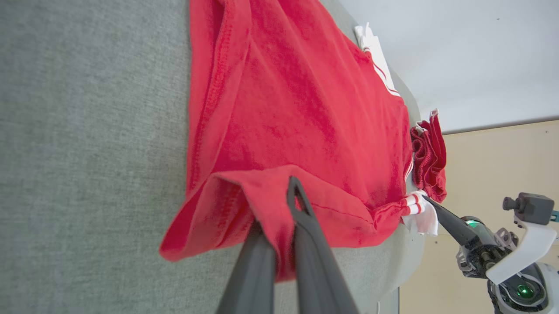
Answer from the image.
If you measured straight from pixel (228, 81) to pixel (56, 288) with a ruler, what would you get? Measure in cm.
~12.7 cm.

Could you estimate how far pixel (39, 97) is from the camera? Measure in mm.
~82 mm.

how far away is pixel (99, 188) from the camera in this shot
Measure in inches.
~3.7 in.

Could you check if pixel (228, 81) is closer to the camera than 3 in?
No.

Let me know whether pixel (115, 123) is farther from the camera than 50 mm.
Yes.

